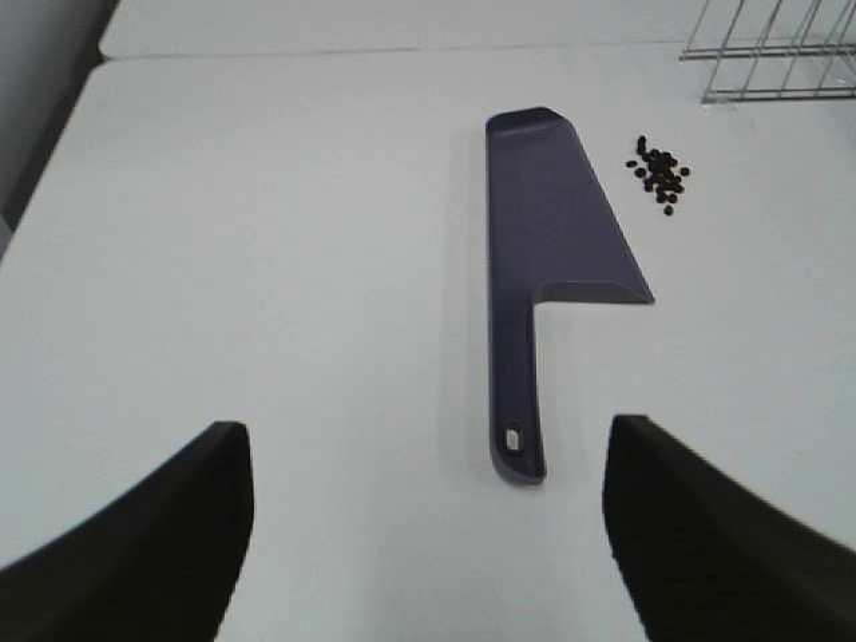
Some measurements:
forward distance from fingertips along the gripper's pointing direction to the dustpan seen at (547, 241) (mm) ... 340
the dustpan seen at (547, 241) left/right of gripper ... right
